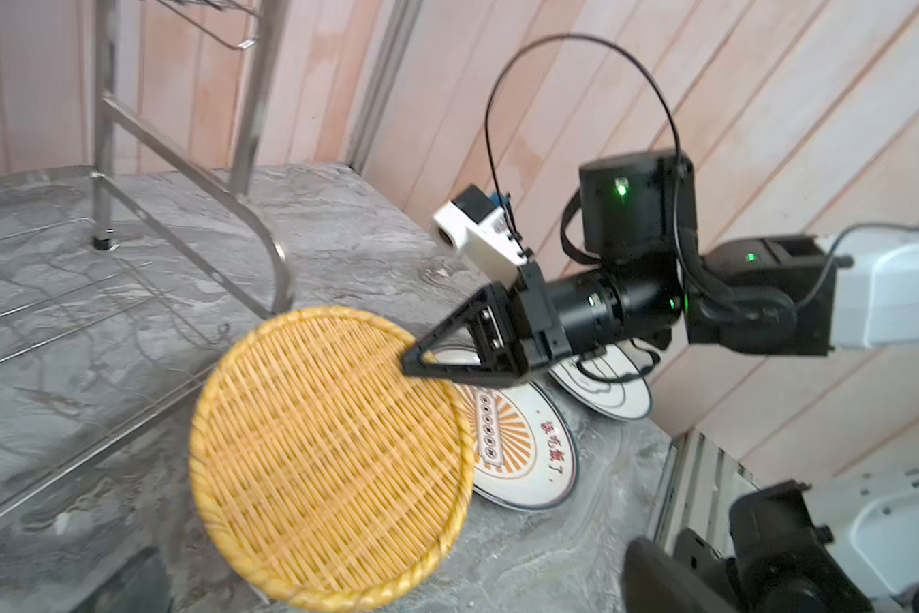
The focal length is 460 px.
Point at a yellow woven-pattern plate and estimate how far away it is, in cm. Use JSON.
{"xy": [332, 448], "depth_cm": 28.9}
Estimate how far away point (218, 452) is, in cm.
26.1
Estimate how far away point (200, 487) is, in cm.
24.4
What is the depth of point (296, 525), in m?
0.256
